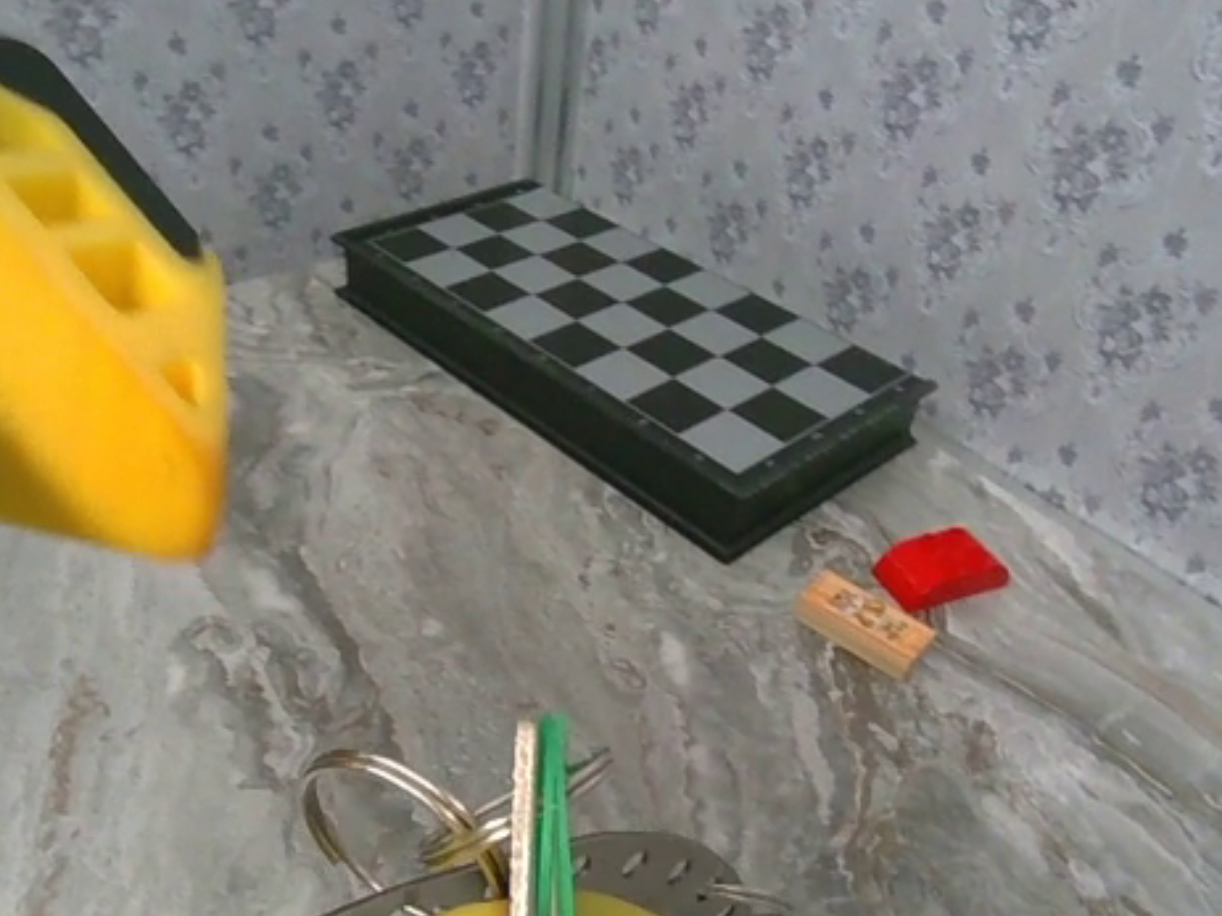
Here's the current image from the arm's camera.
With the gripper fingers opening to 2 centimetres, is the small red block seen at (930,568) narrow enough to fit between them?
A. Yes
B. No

B

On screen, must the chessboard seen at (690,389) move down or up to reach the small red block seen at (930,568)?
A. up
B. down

B

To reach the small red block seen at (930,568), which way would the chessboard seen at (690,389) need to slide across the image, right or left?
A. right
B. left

A

